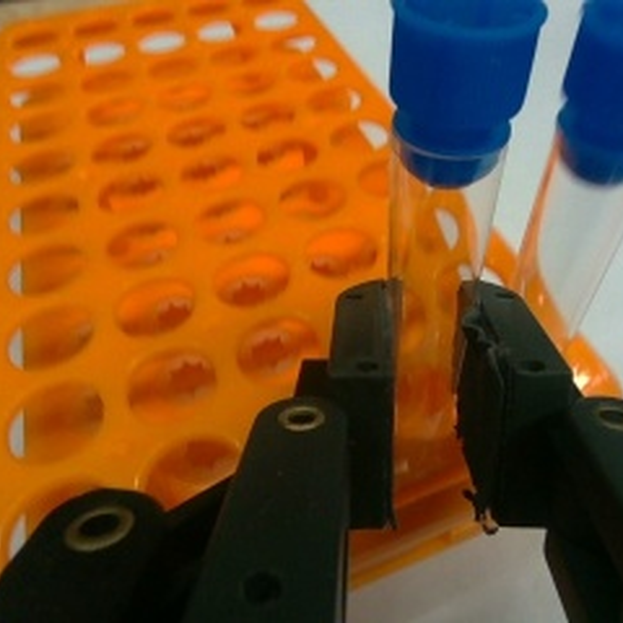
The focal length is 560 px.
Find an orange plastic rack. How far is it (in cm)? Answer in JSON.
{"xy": [185, 154], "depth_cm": 16.6}
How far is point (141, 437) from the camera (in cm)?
10.8
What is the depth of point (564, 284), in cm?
8.2
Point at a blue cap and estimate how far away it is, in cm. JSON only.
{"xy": [465, 40], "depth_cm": 5.0}
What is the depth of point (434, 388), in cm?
8.8
